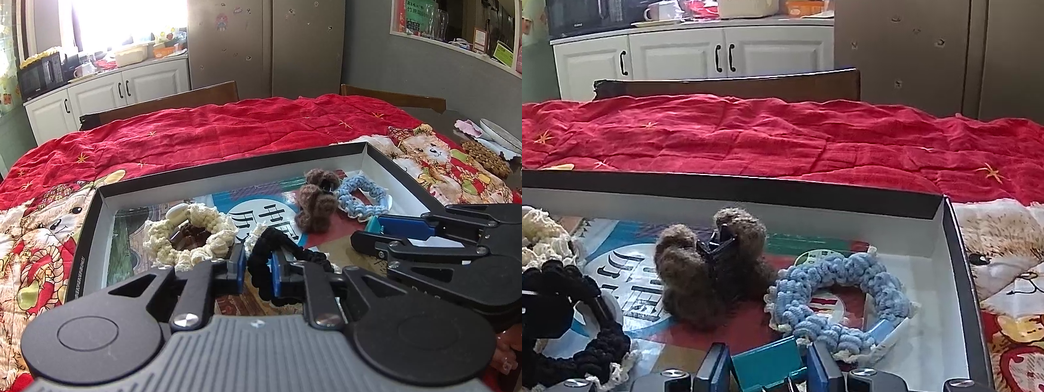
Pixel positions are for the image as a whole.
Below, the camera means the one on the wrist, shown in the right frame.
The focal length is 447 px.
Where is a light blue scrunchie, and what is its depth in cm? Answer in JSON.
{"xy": [844, 300], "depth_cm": 20.8}
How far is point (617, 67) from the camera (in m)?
1.782
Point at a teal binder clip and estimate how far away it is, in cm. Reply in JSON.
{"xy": [764, 375], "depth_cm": 15.0}
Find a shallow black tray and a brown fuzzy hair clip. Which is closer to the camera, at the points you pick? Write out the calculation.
Shallow black tray: at (713, 183), depth ≈ 25.9 cm
Brown fuzzy hair clip: at (713, 270), depth ≈ 18.2 cm
Comparison: 18.2 < 25.9
Closer: brown fuzzy hair clip
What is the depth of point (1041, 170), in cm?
33.5
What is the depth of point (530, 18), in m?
1.775
